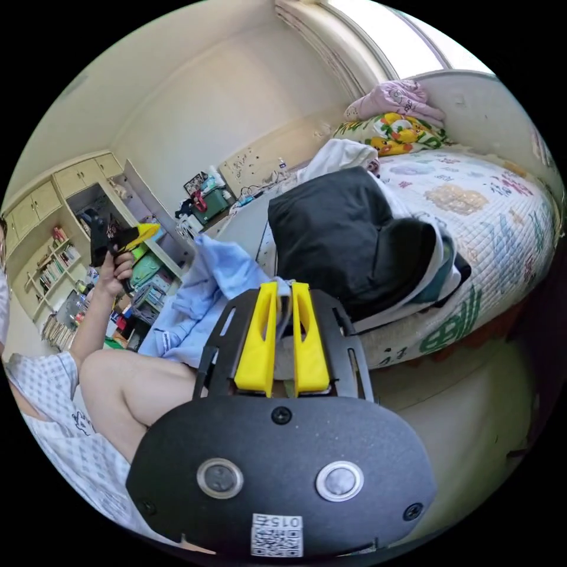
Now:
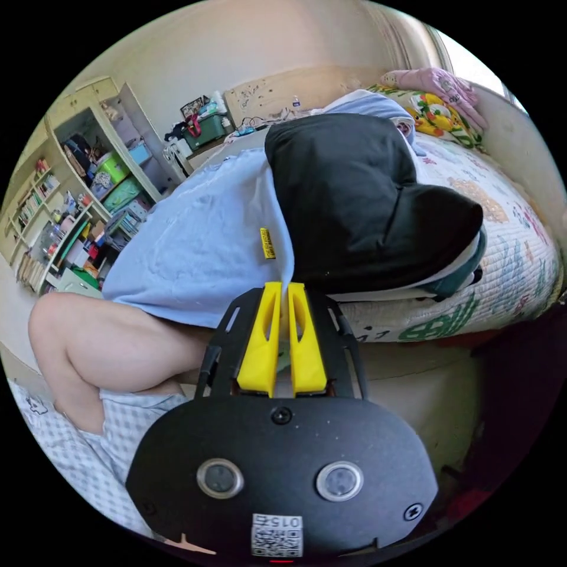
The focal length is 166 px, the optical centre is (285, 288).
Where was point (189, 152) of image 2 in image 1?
[200, 227]
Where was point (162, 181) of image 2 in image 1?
[179, 255]
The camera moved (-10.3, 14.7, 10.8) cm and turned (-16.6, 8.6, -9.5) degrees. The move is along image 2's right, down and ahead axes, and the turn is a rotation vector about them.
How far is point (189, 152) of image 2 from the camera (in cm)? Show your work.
Same point in image 1: (200, 227)
Lens distortion: too large to triangulate
Estimated depth ≈ 191.8 cm
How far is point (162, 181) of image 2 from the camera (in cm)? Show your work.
Same point in image 1: (179, 255)
Lens distortion: too large to triangulate
Estimated depth ≈ 250.7 cm
